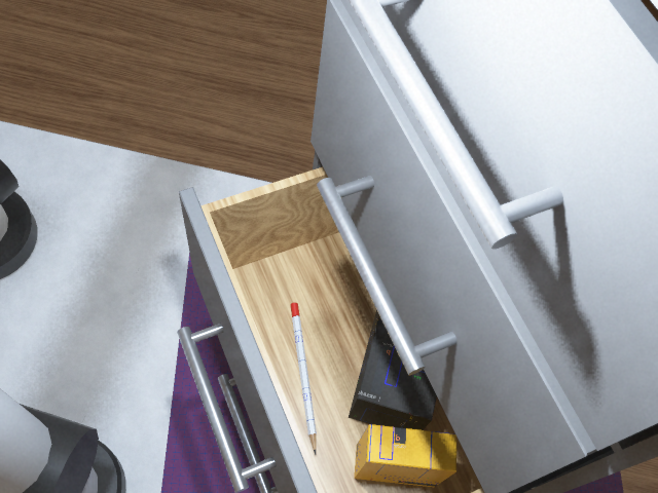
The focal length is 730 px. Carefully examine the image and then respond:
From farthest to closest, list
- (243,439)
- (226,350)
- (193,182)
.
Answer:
1. (193,182)
2. (243,439)
3. (226,350)

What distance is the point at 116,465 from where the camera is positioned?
2.496 ft

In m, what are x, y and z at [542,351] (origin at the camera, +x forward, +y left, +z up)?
(0.341, -0.099, -0.049)

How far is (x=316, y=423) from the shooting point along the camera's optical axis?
0.65 m

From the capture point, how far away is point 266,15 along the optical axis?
7.167 feet

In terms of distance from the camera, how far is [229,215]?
0.61 metres

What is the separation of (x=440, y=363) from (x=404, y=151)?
14.5 centimetres

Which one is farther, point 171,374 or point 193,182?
point 193,182

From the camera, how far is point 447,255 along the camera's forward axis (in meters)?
0.41

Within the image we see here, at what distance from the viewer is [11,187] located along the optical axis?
0.81m

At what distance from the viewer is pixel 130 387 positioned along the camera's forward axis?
83.1 cm

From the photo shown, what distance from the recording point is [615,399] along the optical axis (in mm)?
296

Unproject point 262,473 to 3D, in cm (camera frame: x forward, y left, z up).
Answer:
(71.2, 6.5, -22.2)

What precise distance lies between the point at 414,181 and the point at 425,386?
0.25 metres

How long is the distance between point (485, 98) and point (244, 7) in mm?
2014

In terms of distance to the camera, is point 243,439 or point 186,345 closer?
point 186,345

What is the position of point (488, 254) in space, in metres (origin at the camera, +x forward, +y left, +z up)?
(0.359, -0.079, -0.004)

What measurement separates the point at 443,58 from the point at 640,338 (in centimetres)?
15.2

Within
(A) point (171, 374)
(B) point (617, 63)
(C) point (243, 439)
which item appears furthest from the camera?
(A) point (171, 374)

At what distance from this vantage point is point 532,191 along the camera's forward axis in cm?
30.4

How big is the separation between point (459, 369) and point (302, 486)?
0.13m

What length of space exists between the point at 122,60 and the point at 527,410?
1922 millimetres
